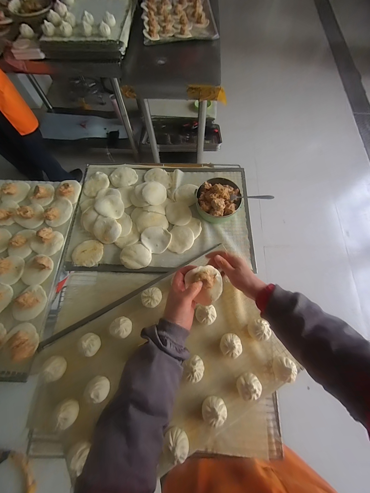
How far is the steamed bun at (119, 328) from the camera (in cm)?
51.0
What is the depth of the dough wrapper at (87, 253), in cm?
61.6
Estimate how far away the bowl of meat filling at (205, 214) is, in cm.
63.2
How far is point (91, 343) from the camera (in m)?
0.472
